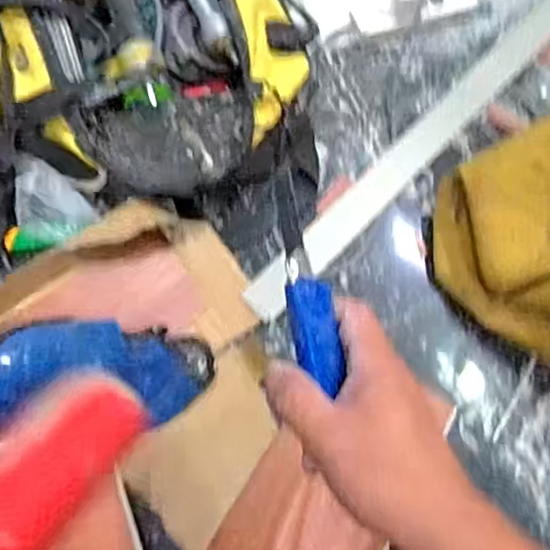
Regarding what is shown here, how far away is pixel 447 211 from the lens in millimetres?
752

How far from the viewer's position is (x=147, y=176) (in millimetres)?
728

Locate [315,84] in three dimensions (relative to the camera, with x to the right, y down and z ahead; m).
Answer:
(0.060, -0.283, 0.871)

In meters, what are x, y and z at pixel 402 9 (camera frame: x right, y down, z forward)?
(0.184, -0.382, 0.827)

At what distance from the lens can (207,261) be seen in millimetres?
779

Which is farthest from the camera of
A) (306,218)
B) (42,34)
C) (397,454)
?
(306,218)

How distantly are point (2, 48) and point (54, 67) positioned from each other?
0.10 meters

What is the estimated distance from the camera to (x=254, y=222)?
0.80 m

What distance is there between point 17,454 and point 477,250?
558mm

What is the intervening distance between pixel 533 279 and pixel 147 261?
45.1 centimetres

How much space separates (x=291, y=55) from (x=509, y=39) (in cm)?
38.0

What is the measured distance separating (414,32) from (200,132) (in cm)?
39.5

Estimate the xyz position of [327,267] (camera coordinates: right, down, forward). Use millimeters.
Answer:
(67, -13, 796)

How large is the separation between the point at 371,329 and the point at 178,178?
0.42 m

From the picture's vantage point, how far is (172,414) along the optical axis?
2.395 ft

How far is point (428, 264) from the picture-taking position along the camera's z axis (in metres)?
0.79

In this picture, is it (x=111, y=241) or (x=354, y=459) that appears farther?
(x=111, y=241)

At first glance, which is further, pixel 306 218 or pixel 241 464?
pixel 306 218

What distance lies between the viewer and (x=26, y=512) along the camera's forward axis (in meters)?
0.70

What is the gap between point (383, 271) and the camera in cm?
79.4

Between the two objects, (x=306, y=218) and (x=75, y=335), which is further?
(x=306, y=218)

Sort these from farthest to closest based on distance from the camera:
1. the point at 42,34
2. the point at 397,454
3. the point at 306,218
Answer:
the point at 306,218 > the point at 42,34 > the point at 397,454

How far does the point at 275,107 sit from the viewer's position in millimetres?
720
